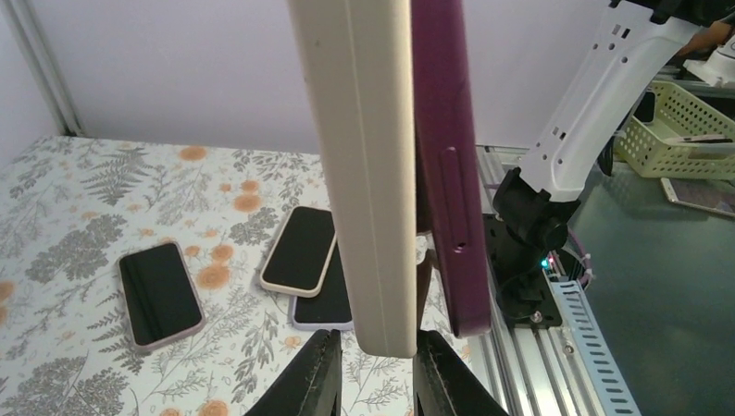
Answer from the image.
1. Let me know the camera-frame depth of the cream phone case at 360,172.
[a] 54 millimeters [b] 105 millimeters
[a] 54 millimeters
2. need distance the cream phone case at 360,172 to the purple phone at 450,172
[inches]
0.5 inches
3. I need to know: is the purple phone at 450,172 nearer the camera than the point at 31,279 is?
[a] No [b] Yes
[b] Yes
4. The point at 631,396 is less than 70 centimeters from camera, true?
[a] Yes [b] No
[a] Yes
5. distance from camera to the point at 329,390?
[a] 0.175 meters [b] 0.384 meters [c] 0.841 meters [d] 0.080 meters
[d] 0.080 meters
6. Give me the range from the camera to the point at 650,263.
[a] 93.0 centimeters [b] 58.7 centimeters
[b] 58.7 centimeters
